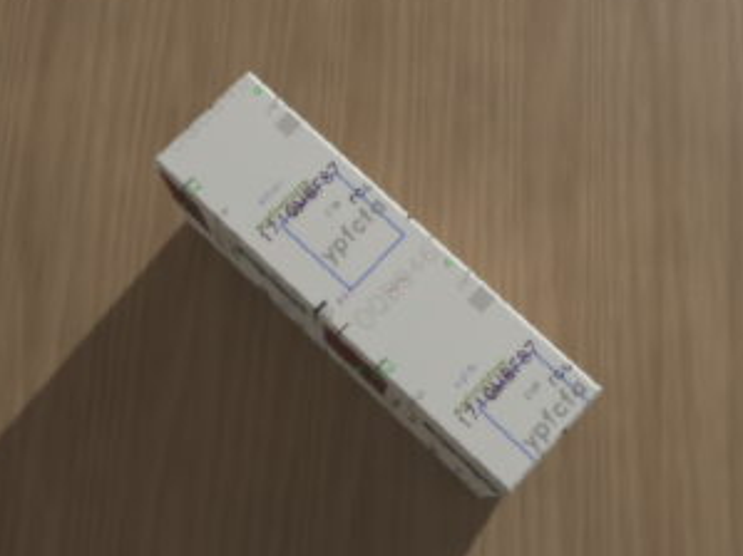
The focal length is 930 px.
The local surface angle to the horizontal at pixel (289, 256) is 0 degrees.
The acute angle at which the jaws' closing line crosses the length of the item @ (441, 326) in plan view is 43 degrees.
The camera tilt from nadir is 14 degrees.
